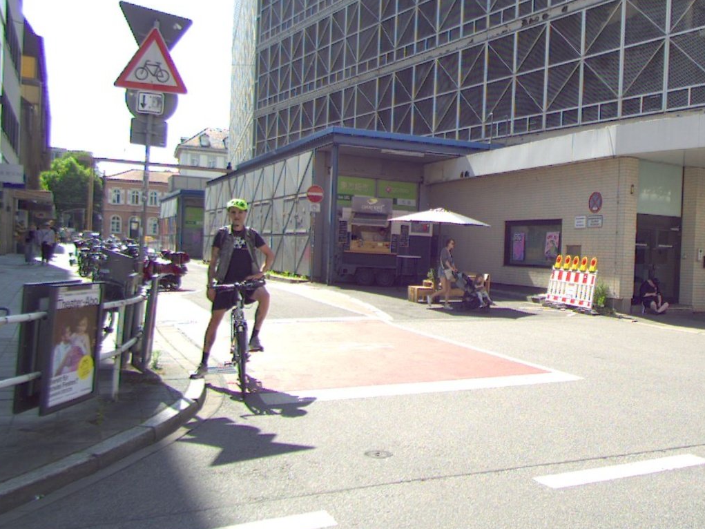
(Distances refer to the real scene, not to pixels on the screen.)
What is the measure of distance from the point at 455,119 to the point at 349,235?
24.4ft

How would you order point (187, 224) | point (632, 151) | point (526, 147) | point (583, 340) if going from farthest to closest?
1. point (187, 224)
2. point (526, 147)
3. point (632, 151)
4. point (583, 340)

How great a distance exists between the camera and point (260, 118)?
44909mm

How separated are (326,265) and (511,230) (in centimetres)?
642

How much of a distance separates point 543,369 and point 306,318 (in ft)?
19.6

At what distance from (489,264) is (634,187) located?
614cm

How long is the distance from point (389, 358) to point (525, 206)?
1255cm

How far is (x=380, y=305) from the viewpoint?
52.7 ft

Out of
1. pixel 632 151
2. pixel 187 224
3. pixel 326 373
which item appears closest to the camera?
pixel 326 373

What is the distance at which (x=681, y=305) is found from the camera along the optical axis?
57.8 ft

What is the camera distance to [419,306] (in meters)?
16.1

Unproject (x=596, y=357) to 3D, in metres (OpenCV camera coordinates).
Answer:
(3.56, 1.31, 9.55)

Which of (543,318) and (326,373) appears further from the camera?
(543,318)

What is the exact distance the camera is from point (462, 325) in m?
12.9

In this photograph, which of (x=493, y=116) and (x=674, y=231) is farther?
(x=493, y=116)

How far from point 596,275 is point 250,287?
12235mm

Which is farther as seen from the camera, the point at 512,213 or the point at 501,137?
the point at 501,137

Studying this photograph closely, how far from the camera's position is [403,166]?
86.6 feet

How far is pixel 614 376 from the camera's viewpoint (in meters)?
8.12

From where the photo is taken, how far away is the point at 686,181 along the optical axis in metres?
17.8

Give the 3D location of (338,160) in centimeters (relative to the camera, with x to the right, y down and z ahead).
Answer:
(-46, -368, 2541)

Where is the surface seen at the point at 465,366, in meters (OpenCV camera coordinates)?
(1.49, 1.28, 8.80)

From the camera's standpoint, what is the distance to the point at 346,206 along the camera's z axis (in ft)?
77.8
